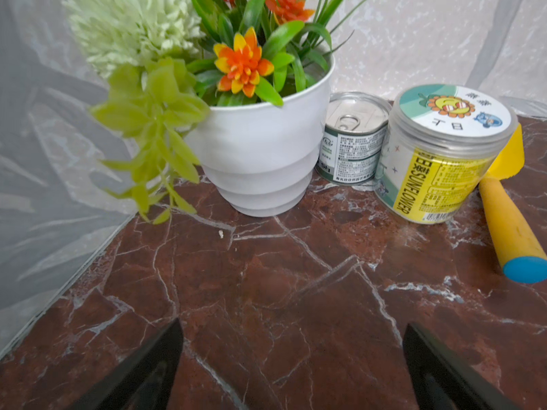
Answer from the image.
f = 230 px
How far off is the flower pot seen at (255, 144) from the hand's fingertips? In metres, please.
0.102 m, roughly.
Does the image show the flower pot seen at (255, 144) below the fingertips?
No.
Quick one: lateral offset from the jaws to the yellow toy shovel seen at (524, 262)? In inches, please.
6.2 in to the right to line up with the yellow toy shovel seen at (524, 262).
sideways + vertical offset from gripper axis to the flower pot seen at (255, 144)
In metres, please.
In the gripper's frame, pointing the fingers straight at the flower pot seen at (255, 144) calls for a shift of 0.023 m to the left and 0.054 m up.
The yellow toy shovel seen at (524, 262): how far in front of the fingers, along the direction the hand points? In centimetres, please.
5.9 cm or so.
